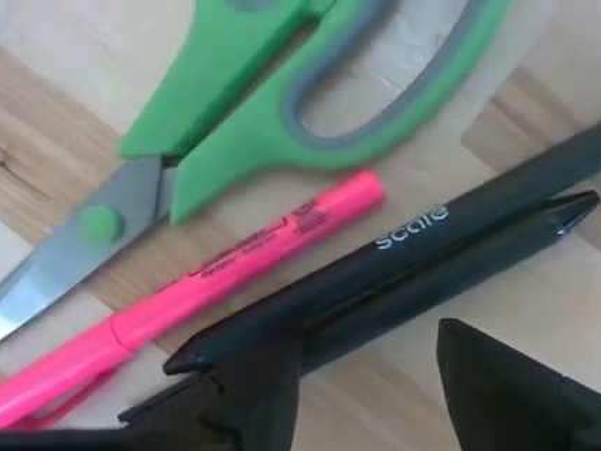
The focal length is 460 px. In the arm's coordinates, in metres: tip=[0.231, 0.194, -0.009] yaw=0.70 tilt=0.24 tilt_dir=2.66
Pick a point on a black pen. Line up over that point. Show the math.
Black pen: at (440, 242)
Spot straight below the gripper: (371, 332)
Offset right in the picture ≈ 0.016 m
Offset up in the picture ≈ 0.022 m
Picture right, in the arm's axes = (cos(yaw), sin(yaw)) = (cos(0.70), sin(0.70)) = (0.765, 0.644)
Picture up, in the arm's axes = (-sin(yaw), cos(yaw)) = (-0.644, 0.765)
Move = offset right × picture right + offset up × picture up = 0.016 × (0.765, 0.644) + 0.022 × (-0.644, 0.765) = (-0.002, 0.027) m
Goal = tip + move = (0.231, 0.194) + (-0.002, 0.027) = (0.229, 0.221) m
Distance to move = √((-0.002)² + 0.027²) = 0.027 m
Already lined up (within 0.02 m)? 0.027 ≥ 0.02, so no
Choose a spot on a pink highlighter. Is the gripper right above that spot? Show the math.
Pink highlighter: at (190, 293)
Spot straight below the gripper: (371, 332)
Offset right in the picture ≈ -0.044 m
Offset up in the picture ≈ 0.008 m
Picture right, in the arm's axes = (cos(yaw), sin(yaw)) = (cos(0.70), sin(0.70)) = (0.765, 0.644)
Picture up, in the arm's axes = (-sin(yaw), cos(yaw)) = (-0.644, 0.765)
Move = offset right × picture right + offset up × picture up = -0.044 × (0.765, 0.644) + 0.008 × (-0.644, 0.765) = (-0.039, -0.022) m
Goal = tip + move = (0.231, 0.194) + (-0.039, -0.022) = (0.192, 0.172) m
Distance to move = √((-0.039)² + (-0.022)²) = 0.045 m
Lined up (within 0.02 m)? 0.045 ≥ 0.02, so no
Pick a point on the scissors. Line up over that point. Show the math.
Scissors: at (296, 98)
Spot straight below the gripper: (371, 332)
Offset right in the picture ≈ -0.018 m
Offset up in the picture ≈ 0.055 m
Picture right, in the arm's axes = (cos(yaw), sin(yaw)) = (cos(0.70), sin(0.70)) = (0.765, 0.644)
Picture up, in the arm's axes = (-sin(yaw), cos(yaw)) = (-0.644, 0.765)
Move = offset right × picture right + offset up × picture up = -0.018 × (0.765, 0.644) + 0.055 × (-0.644, 0.765) = (-0.049, 0.030) m
Goal = tip + move = (0.231, 0.194) + (-0.049, 0.030) = (0.182, 0.224) m
Distance to move = √((-0.049)² + 0.030²) = 0.057 m
Already lined up (within 0.02 m)? 0.057 ≥ 0.02, so no
